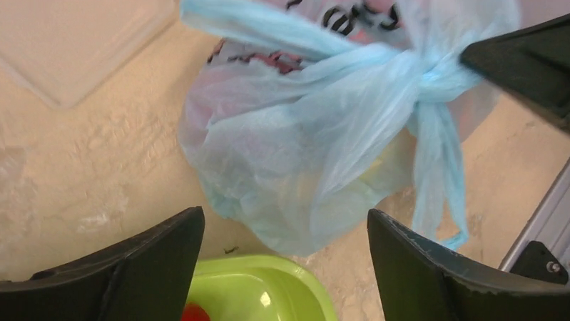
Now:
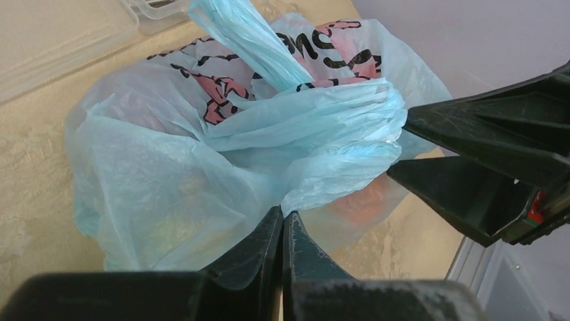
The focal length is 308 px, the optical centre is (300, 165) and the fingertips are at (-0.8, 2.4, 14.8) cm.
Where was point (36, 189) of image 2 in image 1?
[124, 160]
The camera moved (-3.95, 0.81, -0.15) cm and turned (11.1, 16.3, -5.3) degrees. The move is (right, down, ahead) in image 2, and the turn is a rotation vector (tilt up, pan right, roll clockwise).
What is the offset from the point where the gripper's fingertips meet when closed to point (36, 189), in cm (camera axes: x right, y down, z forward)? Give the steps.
Same point in image 1: (124, 160)
Lens distortion: small
With the camera's turn undone = (124, 160) rotated by (-11.1, -16.3, 5.3) degrees = (-24, 201)
Shift in x = -24 - 36 = -60 px
Pixels from centre = -24 - 300 = -324 px
Depth = (focal length × move right - pixels from centre × move ahead) / shift = (308 × (-3.95) - (-324) × (-0.15)) / (-60) = (-1216.6 - 48.6) / (-60) = -1265.2 / (-60) = 21.1 cm
Right of the camera ≈ -18.4 cm
Down from the camera ≈ 1.7 cm
From the fingertips = (right, down, depth) - fingertips = (-18.4, 1.7, 21.1) - (-0.8, 2.4, 14.8) = (-17.6, -0.7, 6.3) cm
Between the fingers? no
